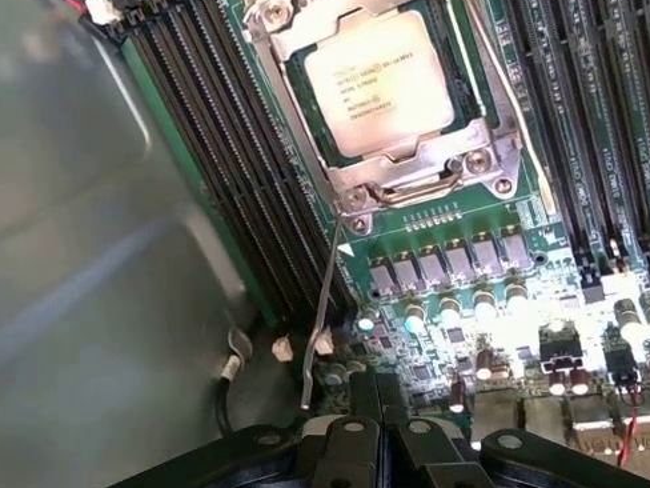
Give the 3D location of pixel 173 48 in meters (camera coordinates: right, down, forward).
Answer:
(-0.055, -0.071, 0.191)

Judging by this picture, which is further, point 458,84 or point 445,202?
point 445,202

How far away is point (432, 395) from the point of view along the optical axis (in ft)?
0.785

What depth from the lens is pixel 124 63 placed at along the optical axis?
202mm

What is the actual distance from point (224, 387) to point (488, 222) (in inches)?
4.88

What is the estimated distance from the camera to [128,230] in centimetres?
19.0

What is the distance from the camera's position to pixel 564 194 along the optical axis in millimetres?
177

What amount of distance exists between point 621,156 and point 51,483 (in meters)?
0.197

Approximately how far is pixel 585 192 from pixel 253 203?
12.3cm

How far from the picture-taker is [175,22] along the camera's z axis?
0.620ft

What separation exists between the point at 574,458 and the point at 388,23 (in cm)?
13.1

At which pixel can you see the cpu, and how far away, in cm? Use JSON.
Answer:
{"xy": [378, 83], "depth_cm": 17.3}

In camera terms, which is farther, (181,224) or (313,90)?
(181,224)

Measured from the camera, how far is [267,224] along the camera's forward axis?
8.62 inches

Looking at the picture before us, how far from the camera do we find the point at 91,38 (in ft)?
0.638

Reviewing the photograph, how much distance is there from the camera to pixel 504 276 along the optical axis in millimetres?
200

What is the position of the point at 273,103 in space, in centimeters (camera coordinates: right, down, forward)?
(-1.9, -5.3, 19.6)

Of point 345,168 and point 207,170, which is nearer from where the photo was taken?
point 345,168
